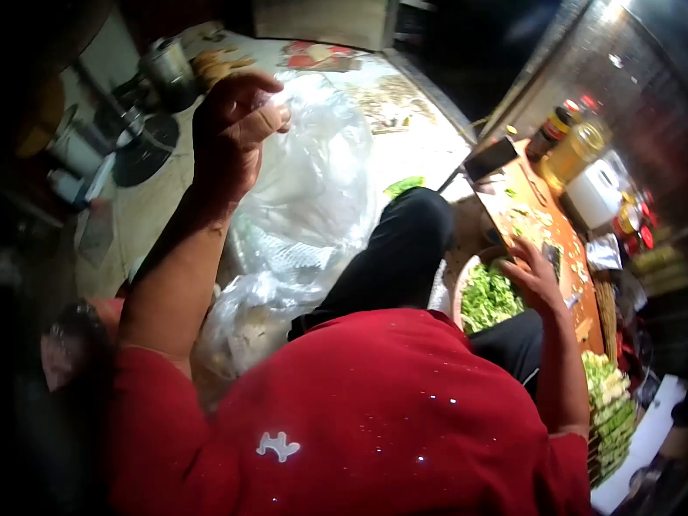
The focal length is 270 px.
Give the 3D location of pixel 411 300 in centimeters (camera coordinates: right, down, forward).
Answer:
(12.3, 7.9, 47.5)

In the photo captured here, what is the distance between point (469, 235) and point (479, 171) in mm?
299

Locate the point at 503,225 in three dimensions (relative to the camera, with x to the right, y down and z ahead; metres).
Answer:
(0.448, -0.089, 0.653)

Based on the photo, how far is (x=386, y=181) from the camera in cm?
91.4

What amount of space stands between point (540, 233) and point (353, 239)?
630 millimetres

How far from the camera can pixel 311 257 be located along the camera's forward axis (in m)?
0.708

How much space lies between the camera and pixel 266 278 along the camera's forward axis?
2.145 ft

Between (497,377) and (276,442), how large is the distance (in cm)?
21.5

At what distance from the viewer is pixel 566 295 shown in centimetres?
58.9

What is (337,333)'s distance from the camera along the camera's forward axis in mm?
271

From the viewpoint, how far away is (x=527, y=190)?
0.665 metres

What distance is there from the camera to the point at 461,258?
89.4 centimetres

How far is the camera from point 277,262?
69.9 centimetres

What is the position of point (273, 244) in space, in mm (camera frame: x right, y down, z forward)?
(-182, -34, 678)

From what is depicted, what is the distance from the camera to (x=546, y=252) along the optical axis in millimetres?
619
